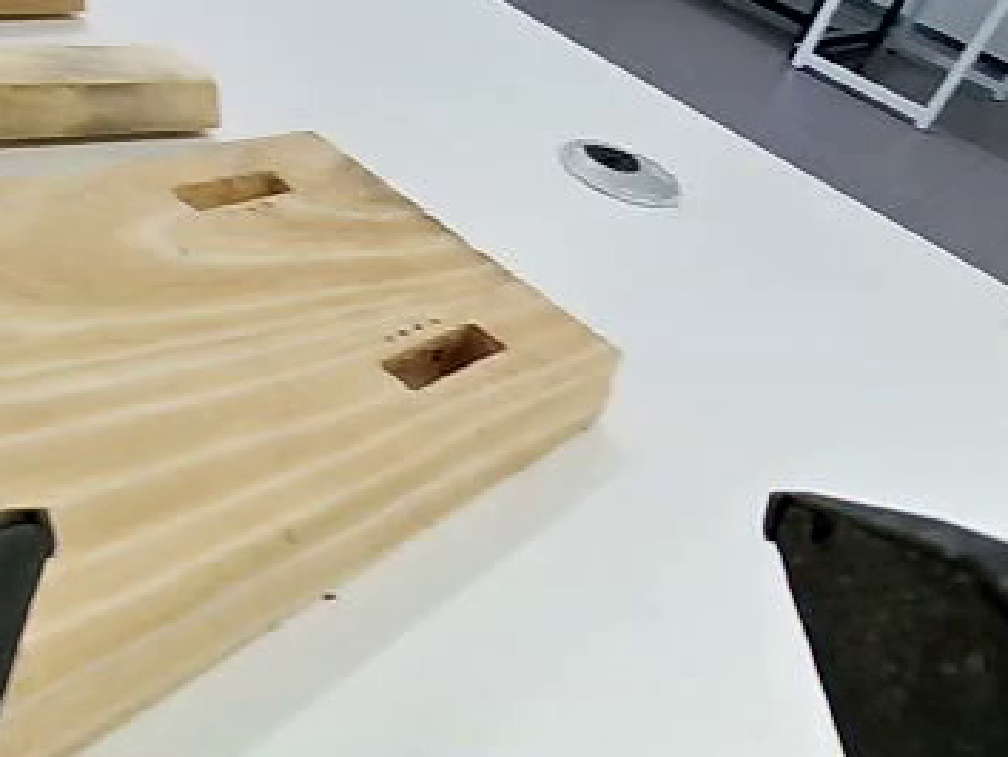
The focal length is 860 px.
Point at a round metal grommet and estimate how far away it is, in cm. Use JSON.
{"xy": [625, 175], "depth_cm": 39.4}
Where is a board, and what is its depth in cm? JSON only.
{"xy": [226, 357], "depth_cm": 19.9}
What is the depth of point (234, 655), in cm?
17.6
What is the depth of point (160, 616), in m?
0.15
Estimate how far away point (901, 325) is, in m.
0.36
